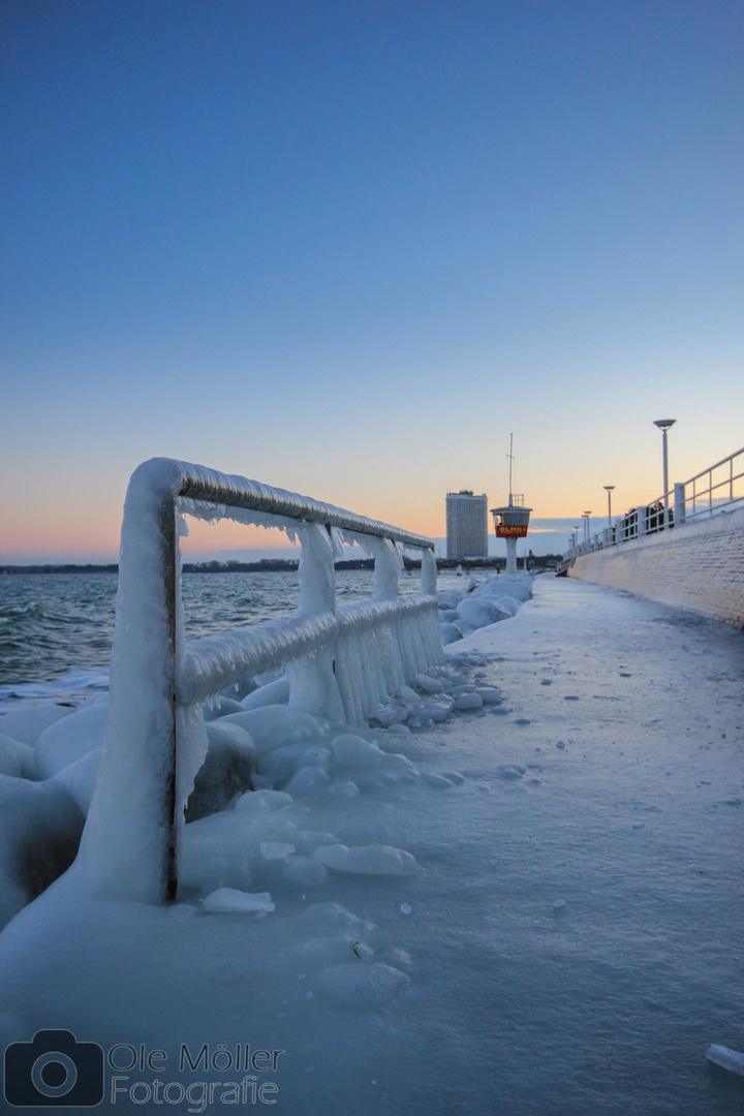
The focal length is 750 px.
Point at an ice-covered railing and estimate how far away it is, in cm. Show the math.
Position in the image: (209, 665)
Edge pixels: (74, 869), (349, 512)
Apparent size = sqrt((349 - 74)^2 + (869 - 512)^2) = 451 px
Actual size ≈ 108.5 cm
Depth = focal length * actual size / apparent size = 750 * 108.5 / 451 = 180.4 cm
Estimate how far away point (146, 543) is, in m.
1.739
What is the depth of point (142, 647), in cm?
174.0
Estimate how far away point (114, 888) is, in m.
1.700
